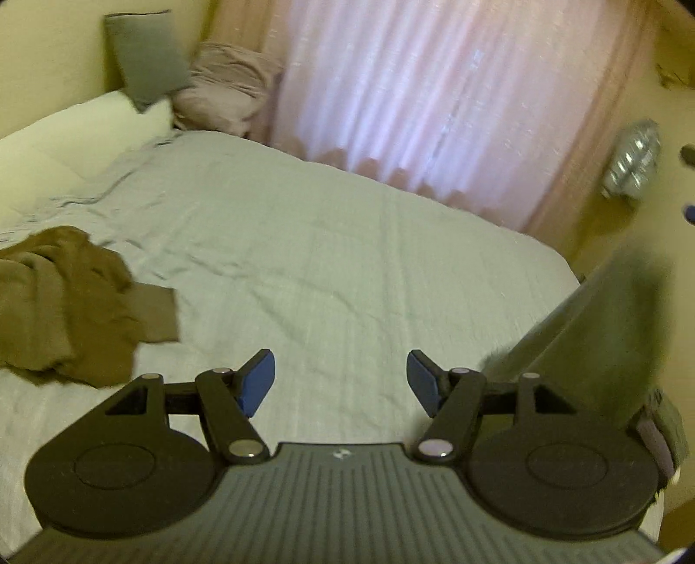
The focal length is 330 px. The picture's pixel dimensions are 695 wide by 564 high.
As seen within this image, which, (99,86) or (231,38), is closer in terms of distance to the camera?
(99,86)

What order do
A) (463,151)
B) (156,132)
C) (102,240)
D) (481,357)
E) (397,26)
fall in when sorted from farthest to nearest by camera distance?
(463,151), (397,26), (156,132), (481,357), (102,240)

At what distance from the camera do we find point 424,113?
1.561 meters

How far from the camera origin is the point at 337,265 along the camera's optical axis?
797 mm

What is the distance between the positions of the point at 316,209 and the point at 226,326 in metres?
0.534

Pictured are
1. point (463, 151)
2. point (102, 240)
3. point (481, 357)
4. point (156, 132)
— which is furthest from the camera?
point (463, 151)

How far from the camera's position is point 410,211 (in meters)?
1.185

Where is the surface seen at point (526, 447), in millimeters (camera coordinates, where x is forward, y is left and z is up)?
(53, -38, -36)

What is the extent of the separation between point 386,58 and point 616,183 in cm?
161.4

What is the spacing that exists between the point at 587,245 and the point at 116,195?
2.681 m

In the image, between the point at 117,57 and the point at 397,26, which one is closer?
the point at 117,57

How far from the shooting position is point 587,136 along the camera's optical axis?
1.446 m

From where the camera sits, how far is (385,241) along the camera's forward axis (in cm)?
96.0

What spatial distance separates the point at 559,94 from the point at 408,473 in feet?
6.832

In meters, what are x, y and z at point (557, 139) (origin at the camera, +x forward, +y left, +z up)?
(1.503, -1.263, 0.821)

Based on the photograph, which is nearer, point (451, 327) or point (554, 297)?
point (451, 327)

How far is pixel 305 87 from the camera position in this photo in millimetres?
1538

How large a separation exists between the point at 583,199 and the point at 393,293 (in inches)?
71.19

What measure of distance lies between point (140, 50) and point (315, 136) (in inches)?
43.24

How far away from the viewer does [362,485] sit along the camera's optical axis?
2.00 inches

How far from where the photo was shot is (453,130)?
159.0 centimetres

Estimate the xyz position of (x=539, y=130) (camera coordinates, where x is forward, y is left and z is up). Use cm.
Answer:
(149.8, -112.6, 85.0)

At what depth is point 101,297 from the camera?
380mm
